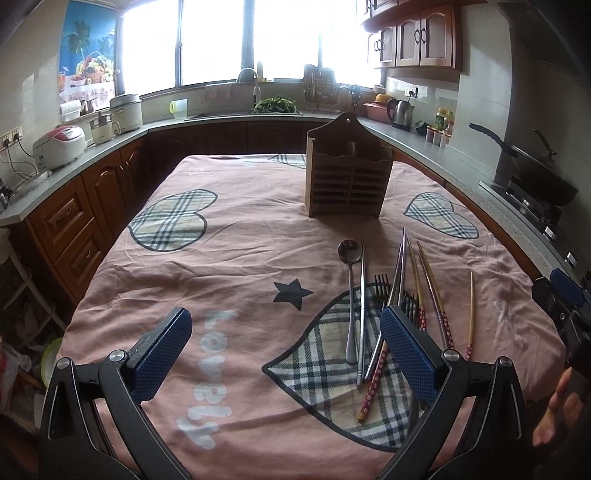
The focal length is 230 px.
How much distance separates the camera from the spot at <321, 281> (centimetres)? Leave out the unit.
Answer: 27.8
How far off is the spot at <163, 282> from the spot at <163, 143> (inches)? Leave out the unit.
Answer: 56.5
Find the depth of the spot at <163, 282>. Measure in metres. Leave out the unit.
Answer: 0.263
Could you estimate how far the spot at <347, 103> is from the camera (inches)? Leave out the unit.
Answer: 61.5
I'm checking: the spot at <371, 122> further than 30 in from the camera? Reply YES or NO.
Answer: YES
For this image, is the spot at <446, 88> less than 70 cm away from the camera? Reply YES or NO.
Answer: NO
